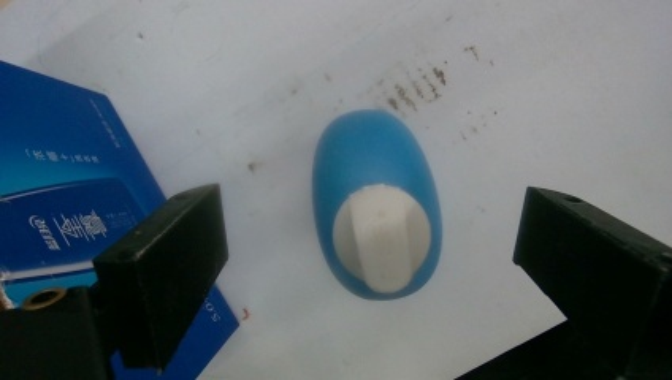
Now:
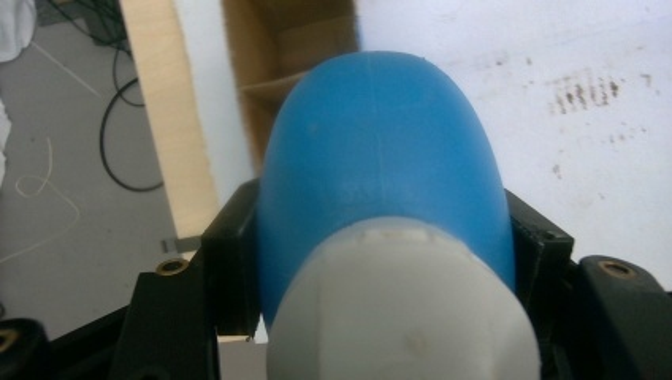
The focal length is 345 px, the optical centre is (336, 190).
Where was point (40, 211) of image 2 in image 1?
out of view
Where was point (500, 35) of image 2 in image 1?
[281, 58]
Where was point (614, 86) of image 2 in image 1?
[438, 72]
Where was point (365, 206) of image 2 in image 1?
moved
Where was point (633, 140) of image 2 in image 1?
[488, 128]
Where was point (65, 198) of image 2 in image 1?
out of view
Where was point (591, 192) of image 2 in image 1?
[467, 208]
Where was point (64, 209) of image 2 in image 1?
out of view
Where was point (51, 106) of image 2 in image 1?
out of view
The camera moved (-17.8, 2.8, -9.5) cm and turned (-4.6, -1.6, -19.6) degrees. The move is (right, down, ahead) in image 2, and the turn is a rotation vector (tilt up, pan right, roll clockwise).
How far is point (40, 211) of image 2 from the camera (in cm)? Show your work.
In image 1: out of view, so can't triangulate
Estimated depth ≈ 122.7 cm
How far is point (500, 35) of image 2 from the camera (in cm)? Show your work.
In image 1: (281, 58)
Lens distortion: small
With the camera's turn undone = (281, 58) rotated by (4.6, 1.6, 19.6) degrees = (343, 16)
Parallax in x = 343 - 500 = -157 px
Pixels from centre = 343 - 336 = 7 px
Depth = (focal length × move right - pixels from centre × move ahead) / parallax = (345 × (-17.8) - 7 × (-9.5)) / (-157) = (-6141 - (-66.5)) / (-157) = -6074.5 / (-157) = 38.7 cm
